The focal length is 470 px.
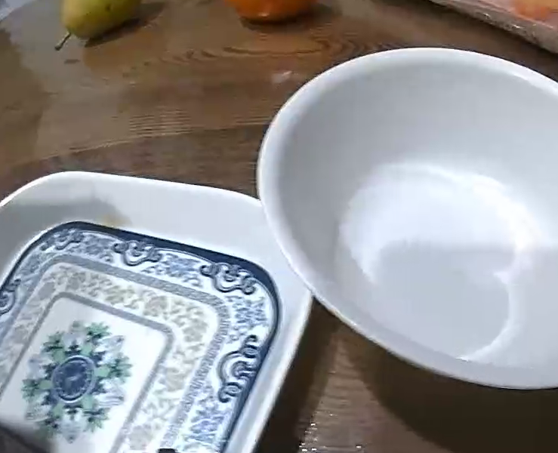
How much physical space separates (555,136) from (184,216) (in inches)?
5.15

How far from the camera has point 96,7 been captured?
0.28 m

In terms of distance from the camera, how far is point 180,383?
0.436 ft

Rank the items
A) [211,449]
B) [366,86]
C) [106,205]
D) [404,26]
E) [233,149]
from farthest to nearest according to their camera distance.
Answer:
[404,26] → [233,149] → [106,205] → [366,86] → [211,449]

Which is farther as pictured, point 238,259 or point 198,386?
point 238,259

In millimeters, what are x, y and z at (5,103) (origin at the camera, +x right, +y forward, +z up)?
(-184, 282, 98)

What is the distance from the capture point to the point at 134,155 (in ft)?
0.68

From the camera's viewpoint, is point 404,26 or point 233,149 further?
point 404,26

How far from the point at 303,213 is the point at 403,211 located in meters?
0.05

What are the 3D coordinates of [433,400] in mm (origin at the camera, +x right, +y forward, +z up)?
(45, 121, -47)

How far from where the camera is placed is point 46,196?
179 millimetres

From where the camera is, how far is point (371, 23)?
25.6cm

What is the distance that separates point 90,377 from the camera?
5.46 inches

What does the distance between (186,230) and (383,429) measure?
0.313ft

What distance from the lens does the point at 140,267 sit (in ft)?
0.53

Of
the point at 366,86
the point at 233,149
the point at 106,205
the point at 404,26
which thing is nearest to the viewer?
the point at 366,86

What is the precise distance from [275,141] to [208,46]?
0.548ft

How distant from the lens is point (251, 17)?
10.35 inches

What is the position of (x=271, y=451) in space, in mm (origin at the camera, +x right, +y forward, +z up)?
(-1, 118, -62)

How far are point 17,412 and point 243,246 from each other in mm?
99

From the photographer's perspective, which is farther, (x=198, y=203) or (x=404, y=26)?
(x=404, y=26)

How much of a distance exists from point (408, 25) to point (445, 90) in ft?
0.43

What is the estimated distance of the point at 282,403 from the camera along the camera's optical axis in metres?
0.13
